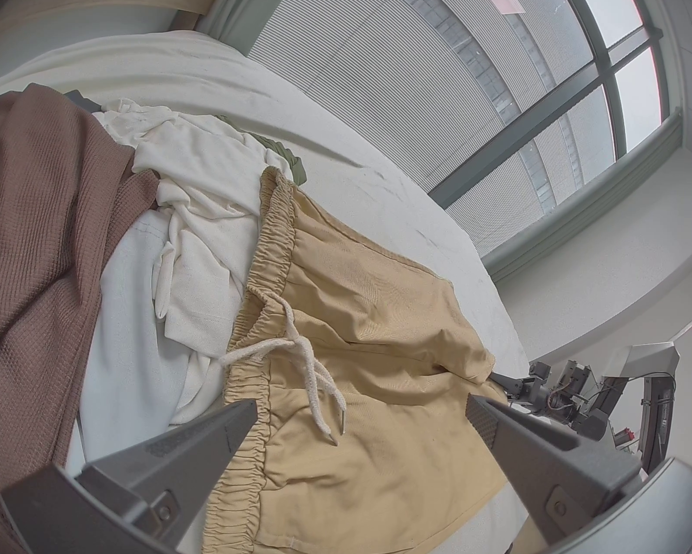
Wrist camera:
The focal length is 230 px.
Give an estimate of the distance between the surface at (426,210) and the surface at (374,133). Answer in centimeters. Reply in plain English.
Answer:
The vector from the surface at (426,210) to the surface at (374,133) has a length of 56.4 cm.
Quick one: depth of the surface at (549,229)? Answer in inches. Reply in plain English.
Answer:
The depth of the surface at (549,229) is 52.4 in.
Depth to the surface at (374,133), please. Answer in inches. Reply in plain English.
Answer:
The surface at (374,133) is at a depth of 43.2 in.
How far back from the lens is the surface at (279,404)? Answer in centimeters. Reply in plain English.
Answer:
The camera is separated from the surface at (279,404) by 13.5 cm.
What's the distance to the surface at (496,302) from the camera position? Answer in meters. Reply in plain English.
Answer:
Looking through the camera, the surface at (496,302) is about 0.897 m away.
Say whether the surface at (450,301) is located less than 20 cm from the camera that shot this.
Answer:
nope
